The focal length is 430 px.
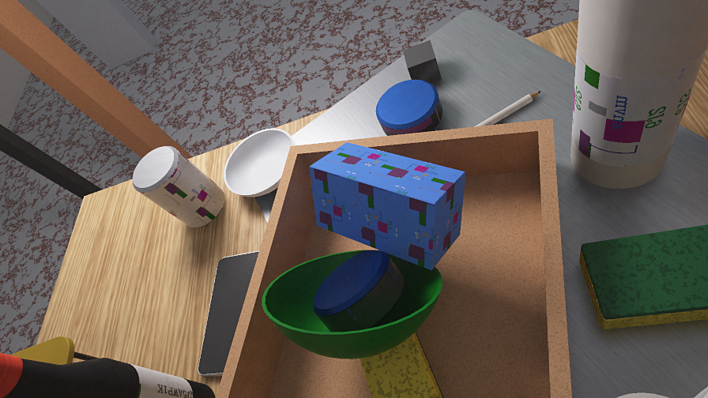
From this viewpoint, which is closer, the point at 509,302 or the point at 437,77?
the point at 509,302

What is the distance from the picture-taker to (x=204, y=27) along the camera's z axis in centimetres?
245.3

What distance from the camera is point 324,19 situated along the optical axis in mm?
2046

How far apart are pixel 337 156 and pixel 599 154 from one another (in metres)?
0.251

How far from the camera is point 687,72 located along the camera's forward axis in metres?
0.317

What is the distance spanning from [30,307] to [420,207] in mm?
2001

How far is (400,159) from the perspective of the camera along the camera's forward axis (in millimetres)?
412

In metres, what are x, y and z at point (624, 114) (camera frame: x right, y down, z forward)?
(0.222, -0.070, 0.353)

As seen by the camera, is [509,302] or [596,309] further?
[509,302]

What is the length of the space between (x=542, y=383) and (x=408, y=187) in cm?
20.7

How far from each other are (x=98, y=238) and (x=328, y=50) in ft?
4.678

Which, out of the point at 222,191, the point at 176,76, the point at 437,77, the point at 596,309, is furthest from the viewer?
the point at 176,76

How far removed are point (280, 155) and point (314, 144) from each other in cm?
13.3

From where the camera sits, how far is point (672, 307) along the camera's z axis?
1.116 feet

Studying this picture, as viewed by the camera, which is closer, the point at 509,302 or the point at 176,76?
the point at 509,302

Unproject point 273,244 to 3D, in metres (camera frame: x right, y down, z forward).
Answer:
(-0.089, 0.050, 0.476)

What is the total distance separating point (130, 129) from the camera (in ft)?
4.967

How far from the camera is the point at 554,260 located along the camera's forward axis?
0.354m

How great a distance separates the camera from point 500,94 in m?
0.559

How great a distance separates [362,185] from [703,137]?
1.170 ft

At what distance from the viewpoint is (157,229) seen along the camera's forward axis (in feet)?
2.202

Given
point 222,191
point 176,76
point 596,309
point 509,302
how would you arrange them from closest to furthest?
point 596,309 → point 509,302 → point 222,191 → point 176,76

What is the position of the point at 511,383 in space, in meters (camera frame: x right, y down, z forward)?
(0.140, 0.164, 0.384)
